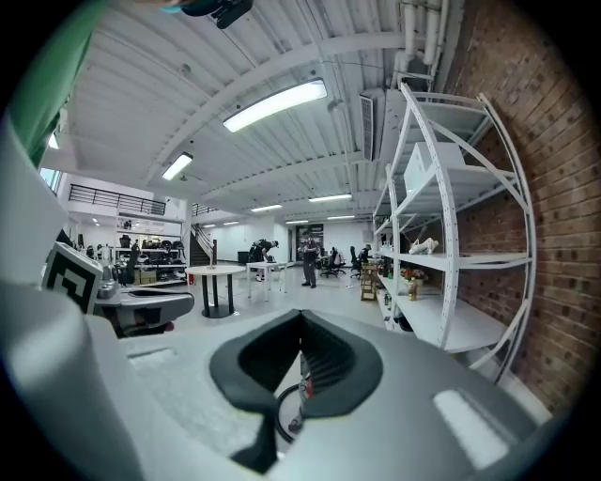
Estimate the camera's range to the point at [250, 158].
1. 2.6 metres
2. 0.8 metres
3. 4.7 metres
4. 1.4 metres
1
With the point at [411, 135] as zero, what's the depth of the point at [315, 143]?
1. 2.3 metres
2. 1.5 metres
2
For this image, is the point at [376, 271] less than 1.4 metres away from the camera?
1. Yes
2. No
2
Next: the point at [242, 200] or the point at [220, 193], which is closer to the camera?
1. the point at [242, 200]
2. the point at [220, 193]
2
